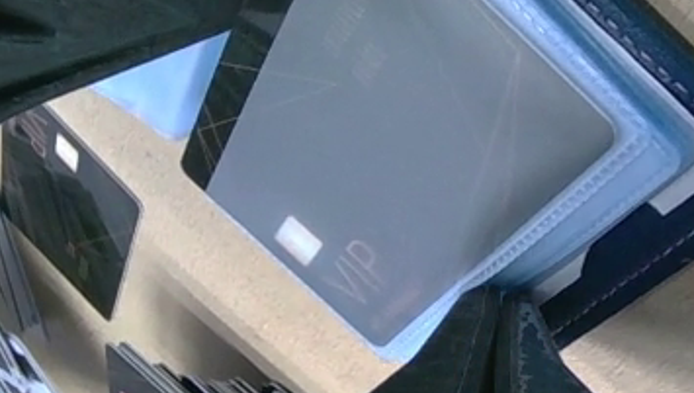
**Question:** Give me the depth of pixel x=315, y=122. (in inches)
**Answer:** 5.8 inches

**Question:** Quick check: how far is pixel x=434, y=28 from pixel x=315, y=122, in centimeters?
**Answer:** 3.4 centimeters

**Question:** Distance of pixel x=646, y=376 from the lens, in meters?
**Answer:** 0.140 meters

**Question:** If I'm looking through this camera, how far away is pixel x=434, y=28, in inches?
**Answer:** 4.7 inches

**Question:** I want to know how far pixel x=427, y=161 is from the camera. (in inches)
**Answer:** 5.3 inches

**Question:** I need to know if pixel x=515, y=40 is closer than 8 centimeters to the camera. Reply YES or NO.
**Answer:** NO

